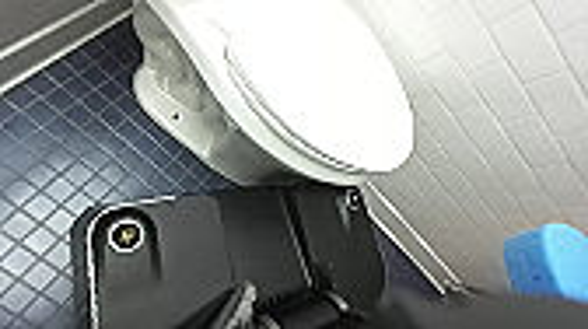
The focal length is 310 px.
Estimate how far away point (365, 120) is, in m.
0.64
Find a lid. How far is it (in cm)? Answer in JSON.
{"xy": [309, 57], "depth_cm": 58.7}
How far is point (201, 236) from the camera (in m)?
0.58
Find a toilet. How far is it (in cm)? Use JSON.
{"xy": [267, 85], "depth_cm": 52.0}
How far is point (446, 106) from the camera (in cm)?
78.8
